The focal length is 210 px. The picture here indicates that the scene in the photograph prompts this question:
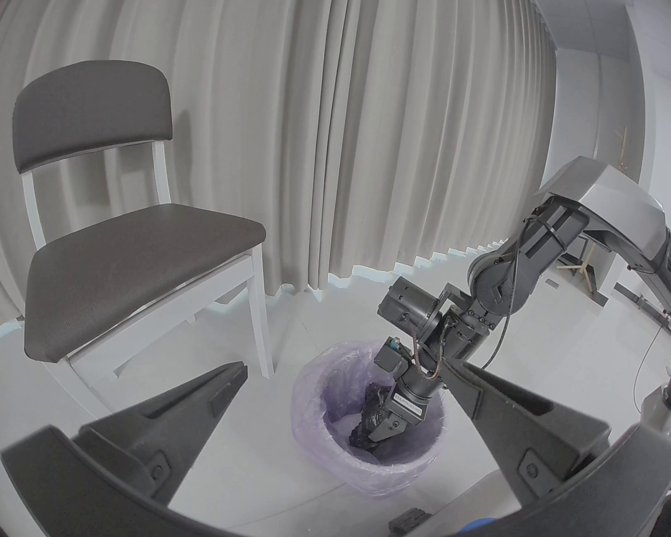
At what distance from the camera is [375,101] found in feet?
2.161

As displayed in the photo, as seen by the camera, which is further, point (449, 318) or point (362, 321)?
point (362, 321)

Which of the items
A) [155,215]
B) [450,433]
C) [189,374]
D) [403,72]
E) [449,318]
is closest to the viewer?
[449,318]

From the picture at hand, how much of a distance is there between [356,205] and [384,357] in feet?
2.296

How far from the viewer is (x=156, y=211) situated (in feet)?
1.250

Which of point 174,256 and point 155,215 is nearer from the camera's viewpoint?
point 174,256

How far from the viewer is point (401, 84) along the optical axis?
2.245 ft

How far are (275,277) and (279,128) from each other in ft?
1.777

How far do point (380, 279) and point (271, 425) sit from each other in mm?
829

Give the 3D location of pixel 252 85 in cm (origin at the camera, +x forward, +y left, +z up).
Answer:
(48.1, 25.0, 54.0)

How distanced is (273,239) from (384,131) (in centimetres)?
62.4

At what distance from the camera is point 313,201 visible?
0.729 metres

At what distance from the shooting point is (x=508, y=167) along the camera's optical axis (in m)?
1.346

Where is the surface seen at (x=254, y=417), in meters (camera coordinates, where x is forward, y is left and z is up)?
(0.453, 0.203, -0.374)

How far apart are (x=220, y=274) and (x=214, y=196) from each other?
15.73 inches

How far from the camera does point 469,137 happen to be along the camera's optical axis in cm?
101.0

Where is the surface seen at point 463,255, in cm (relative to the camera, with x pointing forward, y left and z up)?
(153.4, -100.9, 9.6)

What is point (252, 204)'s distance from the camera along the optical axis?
2.194ft

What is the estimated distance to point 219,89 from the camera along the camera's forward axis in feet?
1.419

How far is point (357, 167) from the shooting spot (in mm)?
777

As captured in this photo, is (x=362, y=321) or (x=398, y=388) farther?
(x=362, y=321)

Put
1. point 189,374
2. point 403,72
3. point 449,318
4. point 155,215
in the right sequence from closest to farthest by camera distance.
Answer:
point 449,318, point 155,215, point 189,374, point 403,72

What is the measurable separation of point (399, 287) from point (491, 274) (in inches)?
4.02
